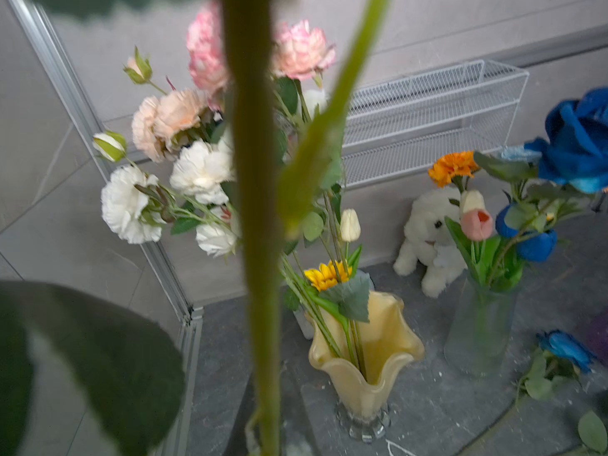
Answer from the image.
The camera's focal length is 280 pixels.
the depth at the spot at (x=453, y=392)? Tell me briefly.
The camera sees the spot at (x=453, y=392) at a depth of 0.527 m.

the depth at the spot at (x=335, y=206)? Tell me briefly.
The camera sees the spot at (x=335, y=206) at a depth of 0.336 m.

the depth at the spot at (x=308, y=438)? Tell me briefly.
The camera sees the spot at (x=308, y=438) at a depth of 0.064 m.

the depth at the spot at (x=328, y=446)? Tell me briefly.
The camera sees the spot at (x=328, y=446) at a depth of 0.476 m.

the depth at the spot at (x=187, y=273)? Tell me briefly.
The camera sees the spot at (x=187, y=273) at a depth of 0.721 m.

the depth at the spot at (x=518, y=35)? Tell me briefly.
The camera sees the spot at (x=518, y=35) at a depth of 0.594 m.

